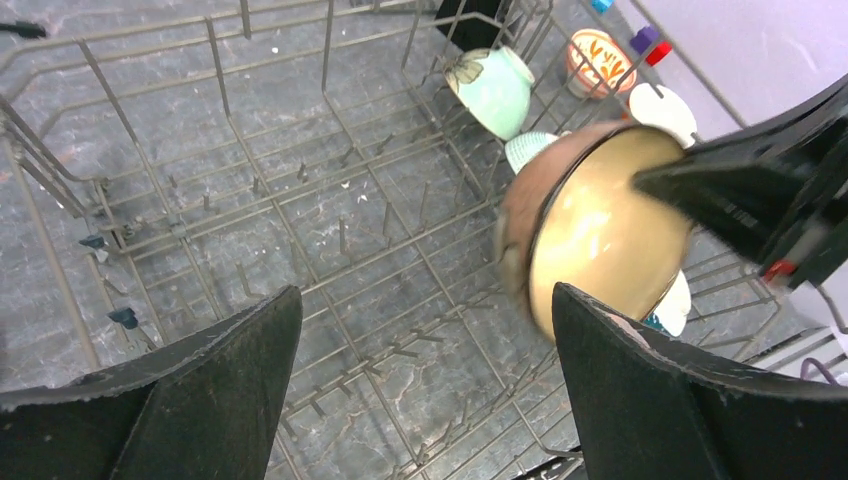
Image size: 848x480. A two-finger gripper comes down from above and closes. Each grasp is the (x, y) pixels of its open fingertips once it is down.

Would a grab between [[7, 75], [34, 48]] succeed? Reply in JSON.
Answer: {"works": false, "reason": "misses"}

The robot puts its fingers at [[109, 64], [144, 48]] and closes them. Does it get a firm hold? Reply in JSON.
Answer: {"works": false, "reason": "finger_hits_object"}

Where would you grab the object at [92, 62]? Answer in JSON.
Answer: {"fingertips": [[77, 81], [112, 61]]}

